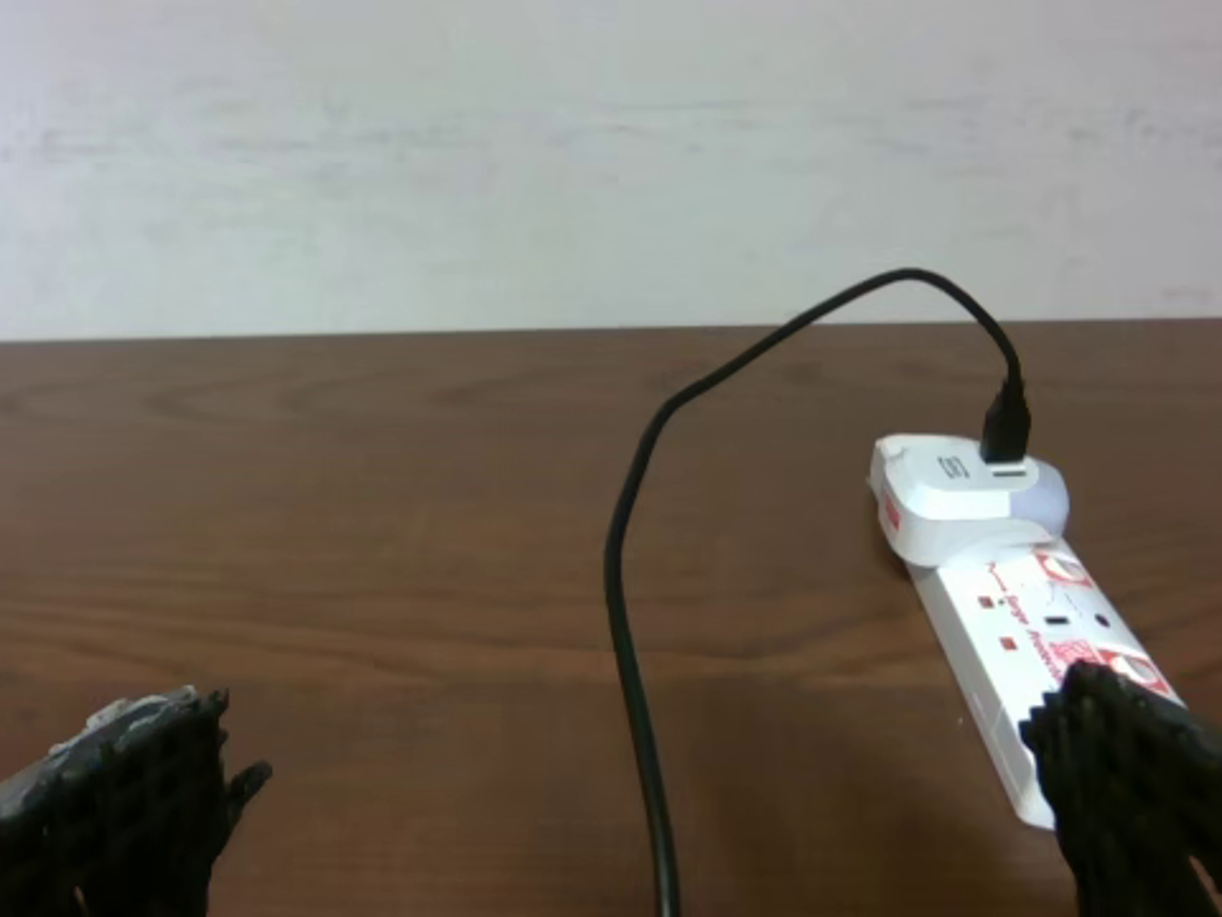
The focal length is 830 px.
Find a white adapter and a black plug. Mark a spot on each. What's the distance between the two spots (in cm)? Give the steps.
White adapter: at (971, 513), depth ≈ 32.8 cm
Black plug: at (1006, 431), depth ≈ 33.3 cm
Gap in the image plane ≈ 3.7 cm
Depth gap = 33.3 - 32.8 = 0.5 cm
Straight-line distance = sqrt(gap in the image plane^2 + depth gap^2) = sqrt(3.7^2 + 0.5^2) = 3.7 cm
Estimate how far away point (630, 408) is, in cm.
50.6
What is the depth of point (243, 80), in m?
0.542
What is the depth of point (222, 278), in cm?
61.5
